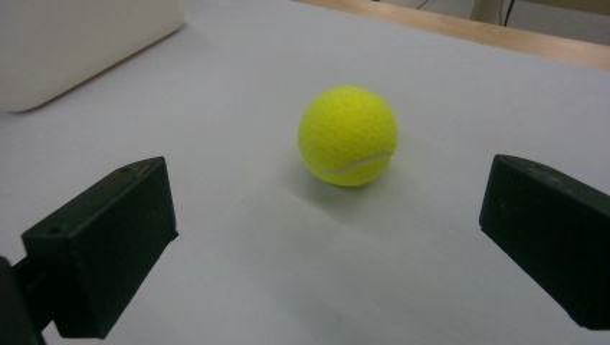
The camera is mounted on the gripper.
So how far away from us is the surface at (151, 176) in this picture? Report lengths in millimetres.
=> 80 millimeters
Okay, the surface at (446, 171) versus the surface at (287, 79): which one's closer to the camera?
=> The surface at (446, 171)
Need the closer of the surface at (547, 174) and the surface at (38, 158) to the camera.
=> The surface at (547, 174)
Which one is less deep in the scene, the surface at (120, 115) or the surface at (252, 58)?
=> The surface at (120, 115)
